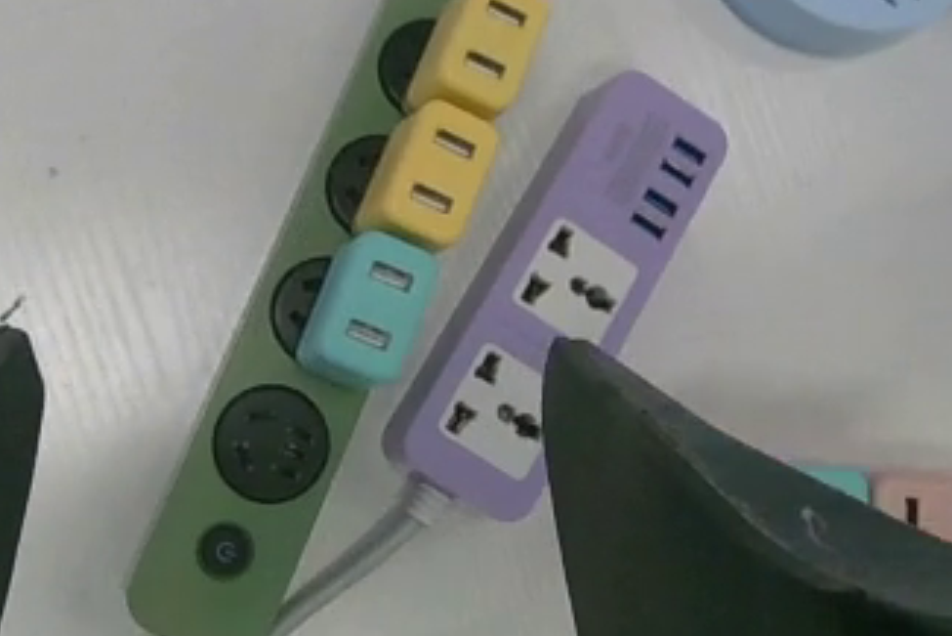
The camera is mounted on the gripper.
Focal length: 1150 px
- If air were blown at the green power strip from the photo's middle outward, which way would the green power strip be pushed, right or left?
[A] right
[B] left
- B
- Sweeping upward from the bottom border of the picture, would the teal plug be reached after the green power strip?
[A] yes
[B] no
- A
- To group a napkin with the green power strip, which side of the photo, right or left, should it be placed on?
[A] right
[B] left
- B
